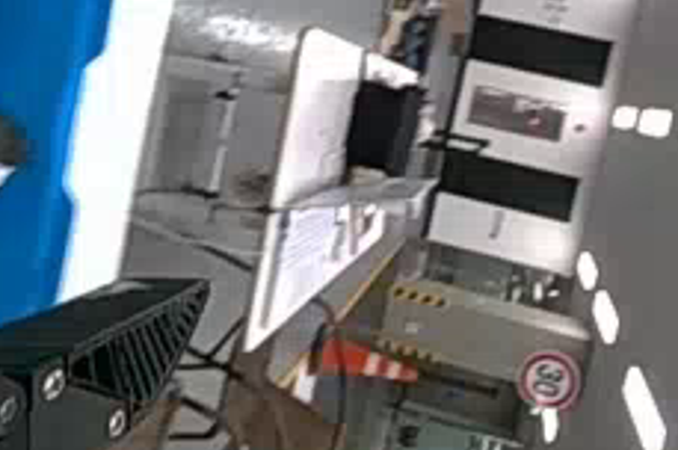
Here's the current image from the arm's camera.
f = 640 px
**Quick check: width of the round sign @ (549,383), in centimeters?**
The round sign @ (549,383): about 49 cm.

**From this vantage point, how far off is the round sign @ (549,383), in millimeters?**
Depth: 5054 mm.

